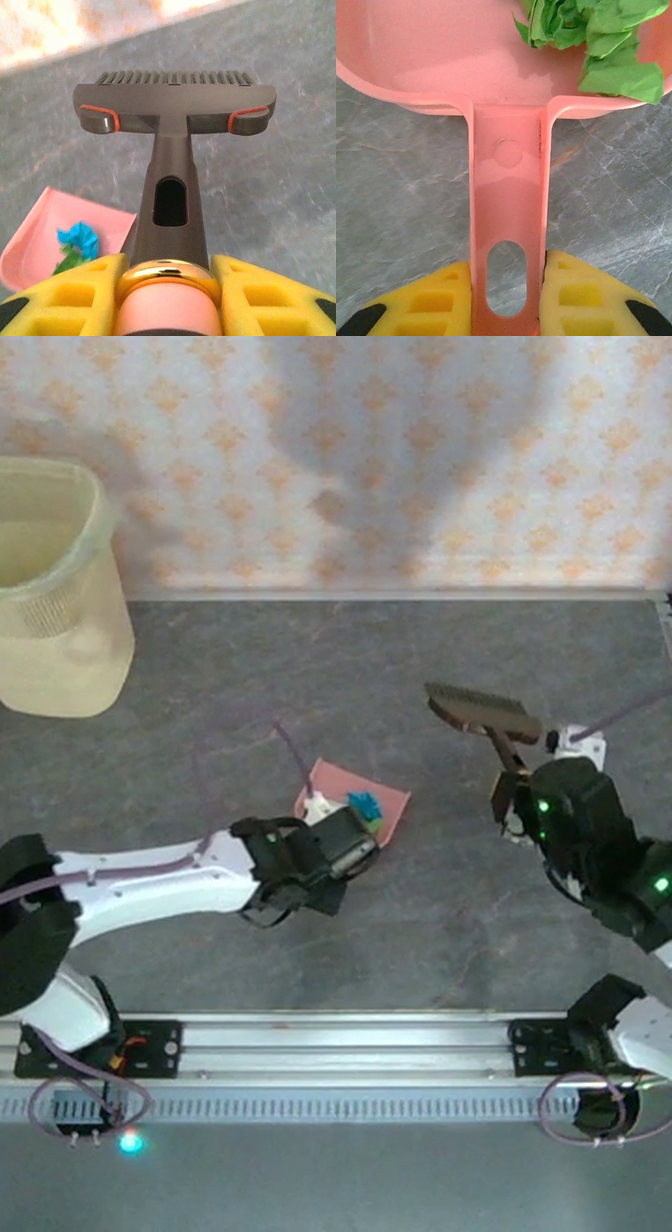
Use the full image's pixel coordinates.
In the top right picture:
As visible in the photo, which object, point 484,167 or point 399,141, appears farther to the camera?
point 399,141

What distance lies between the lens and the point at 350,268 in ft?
0.489

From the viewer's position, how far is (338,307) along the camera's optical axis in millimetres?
149

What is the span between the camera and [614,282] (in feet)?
0.224

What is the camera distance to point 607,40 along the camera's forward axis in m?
0.092

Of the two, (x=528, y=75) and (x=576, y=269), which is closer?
(x=576, y=269)

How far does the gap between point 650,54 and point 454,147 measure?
0.329 ft

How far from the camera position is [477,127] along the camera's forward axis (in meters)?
0.088

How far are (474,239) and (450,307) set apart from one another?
0.064ft

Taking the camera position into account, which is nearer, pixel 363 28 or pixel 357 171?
pixel 363 28

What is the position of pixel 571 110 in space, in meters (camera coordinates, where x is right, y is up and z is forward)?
(0.023, 0.019, 0.093)

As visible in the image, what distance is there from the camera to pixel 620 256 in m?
0.144

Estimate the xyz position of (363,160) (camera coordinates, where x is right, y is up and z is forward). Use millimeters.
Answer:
(-76, 4, 148)

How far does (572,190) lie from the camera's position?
0.476ft

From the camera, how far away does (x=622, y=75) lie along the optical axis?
0.287 ft

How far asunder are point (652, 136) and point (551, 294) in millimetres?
113

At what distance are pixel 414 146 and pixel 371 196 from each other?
3.6cm
